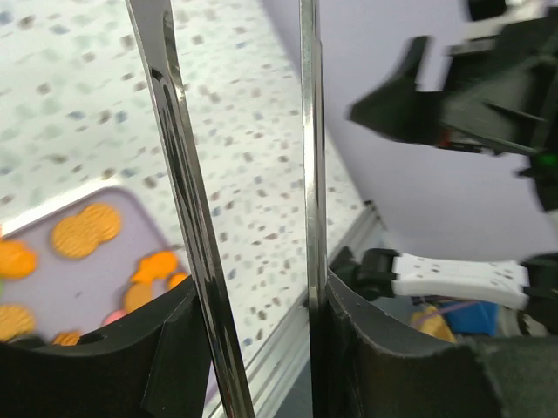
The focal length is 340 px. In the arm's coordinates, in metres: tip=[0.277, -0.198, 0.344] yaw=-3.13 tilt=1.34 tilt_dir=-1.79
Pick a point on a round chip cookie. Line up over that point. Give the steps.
Round chip cookie: pixel (16, 318)
Going straight down, the gripper lands at: (63, 319)
Error right in the picture: about -0.042 m
Error up in the picture: about -0.002 m
Picture right, in the arm's axes = (cos(yaw), sin(yaw)) = (cos(-3.13), sin(-3.13)) = (-1.000, -0.012)
Picture up, in the arm's axes = (-sin(yaw), cos(yaw)) = (0.012, -1.000)
Move = error right * picture right + error up * picture up = -0.042 * (-1.000, -0.012) + (-0.002) * (0.012, -1.000) = (0.042, 0.003) m
Goal = tip + move = (0.277, -0.198) + (0.042, 0.003) = (0.319, -0.195) m
Length of the move = sqrt(0.042^2 + 0.003^2) = 0.042 m
Lined up to begin with (within 0.02 m)? 0.042 >= 0.02, so no
